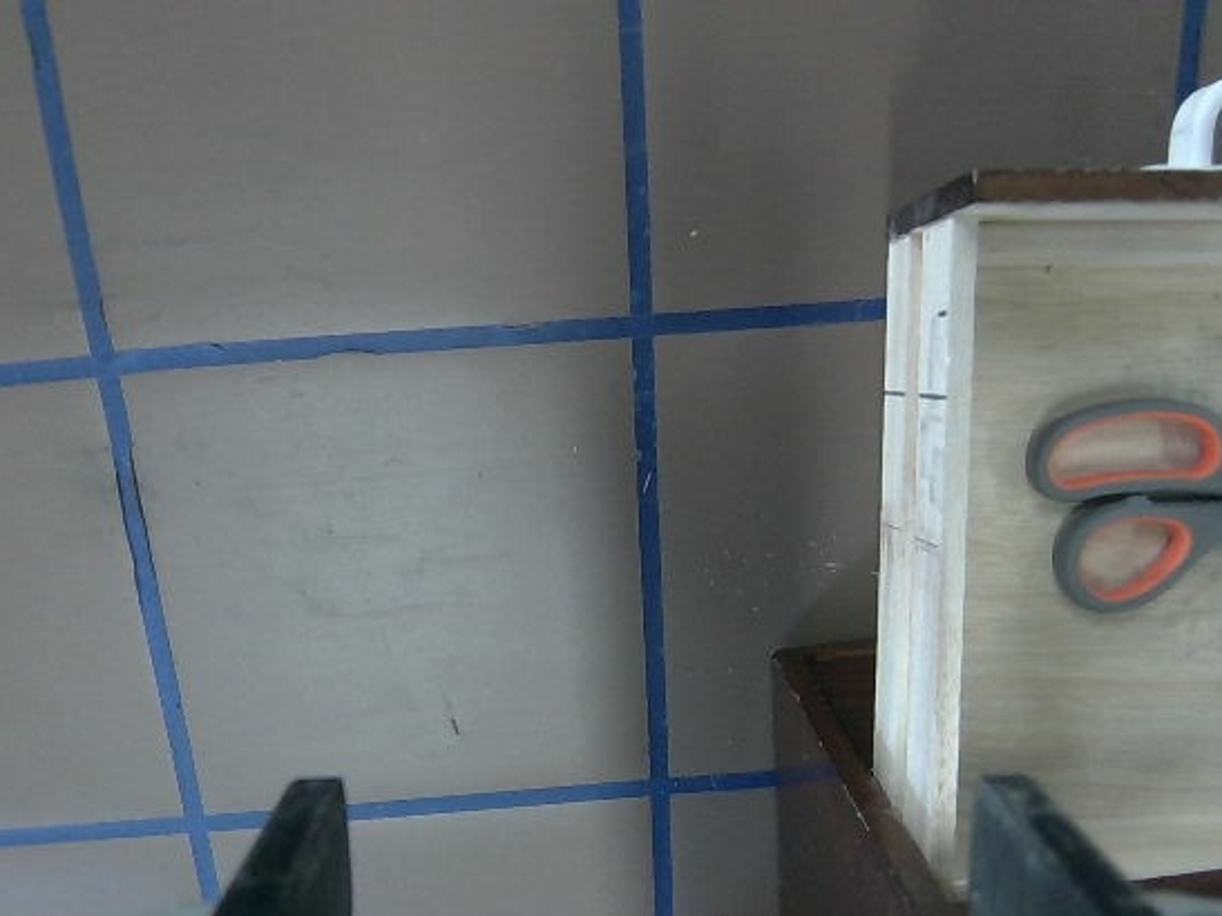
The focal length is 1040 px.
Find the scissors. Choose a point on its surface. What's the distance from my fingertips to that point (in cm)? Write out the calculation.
Where the fingertips would meet: pixel (660, 787), depth: about 15.9 cm
Scissors: pixel (1165, 490), depth: about 38.1 cm
Ahead = object depth - fingertip depth = 38.1 - 15.9 = 22.2 cm
Right of the fingertips: about 20.1 cm
Down from the fingertips: about -5.5 cm
Distance = sqrt(ahead^2 + right^2 + down^2) = sqrt(22.2^2 + 20.1^2 + (-5.5)^2) = 30.4 cm
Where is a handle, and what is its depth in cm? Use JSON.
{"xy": [1189, 139], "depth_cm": 32.5}
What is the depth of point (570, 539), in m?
0.489
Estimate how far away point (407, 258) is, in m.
0.448
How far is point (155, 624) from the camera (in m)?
0.492
